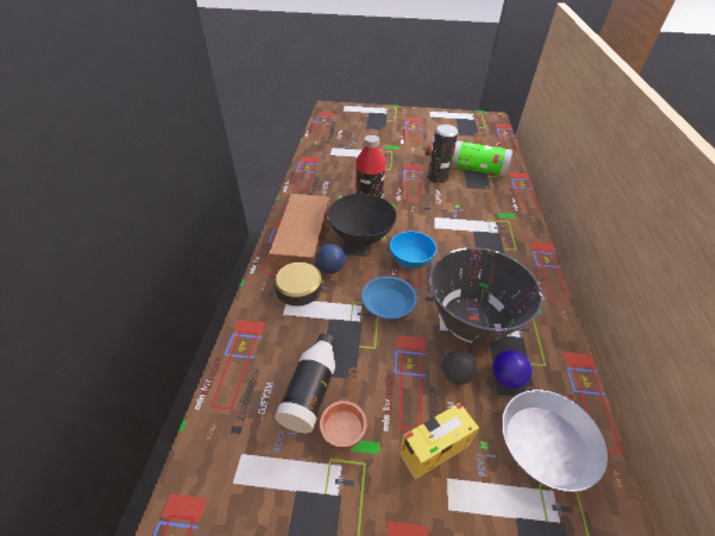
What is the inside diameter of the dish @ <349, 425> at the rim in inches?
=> 2.2 inches
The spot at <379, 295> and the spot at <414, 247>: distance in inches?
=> 5.9 inches
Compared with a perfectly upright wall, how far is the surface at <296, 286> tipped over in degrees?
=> 88°
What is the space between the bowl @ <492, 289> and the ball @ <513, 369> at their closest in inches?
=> 0.8 inches
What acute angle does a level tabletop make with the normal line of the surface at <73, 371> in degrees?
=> 0°
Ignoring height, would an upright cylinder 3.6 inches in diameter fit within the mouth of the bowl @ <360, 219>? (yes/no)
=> yes
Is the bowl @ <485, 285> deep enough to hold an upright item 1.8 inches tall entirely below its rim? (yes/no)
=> yes
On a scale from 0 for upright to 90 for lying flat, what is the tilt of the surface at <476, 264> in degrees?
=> 21°
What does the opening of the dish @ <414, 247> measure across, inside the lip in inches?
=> 3.4 inches
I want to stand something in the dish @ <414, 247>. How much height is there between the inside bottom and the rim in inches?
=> 1.2 inches
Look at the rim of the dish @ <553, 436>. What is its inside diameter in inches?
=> 5.1 inches
